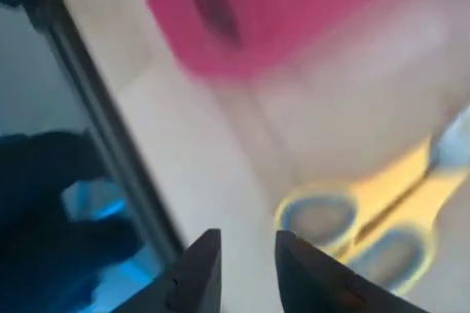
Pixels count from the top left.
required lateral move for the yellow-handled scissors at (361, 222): Right
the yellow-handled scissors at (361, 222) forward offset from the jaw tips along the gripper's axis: 0.057 m
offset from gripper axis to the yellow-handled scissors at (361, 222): 0.061 m right; 0.021 m down
